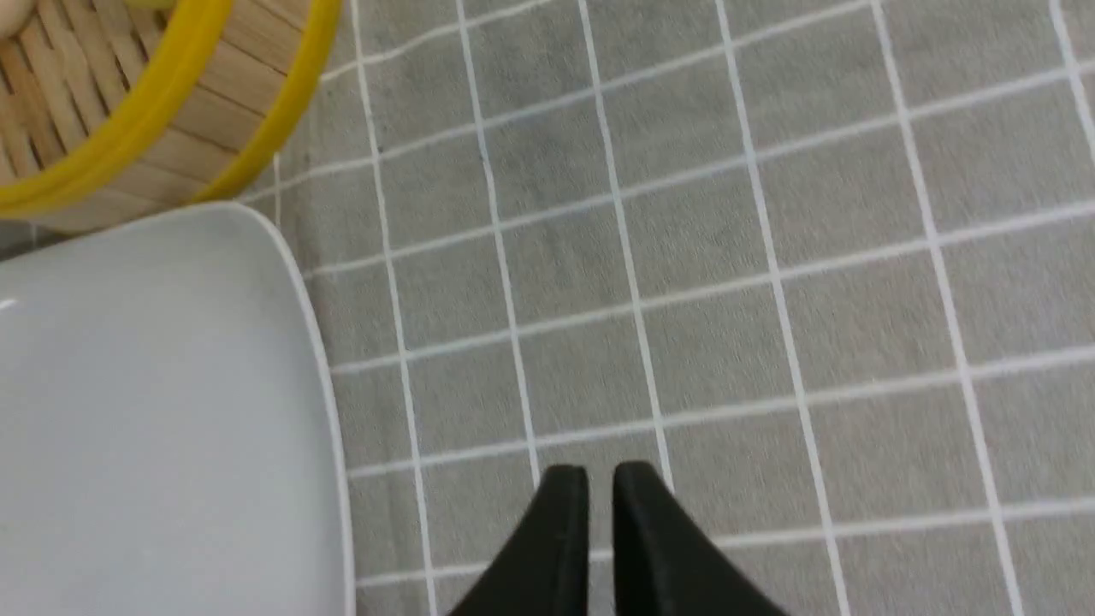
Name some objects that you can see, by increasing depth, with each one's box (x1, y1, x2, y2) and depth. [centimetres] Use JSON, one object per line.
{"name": "yellow object", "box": [0, 0, 340, 232], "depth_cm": 29.8}
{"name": "yellow-rimmed bamboo basket", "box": [0, 0, 340, 233], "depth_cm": 33.1}
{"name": "white plate", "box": [0, 204, 353, 616], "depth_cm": 33.9}

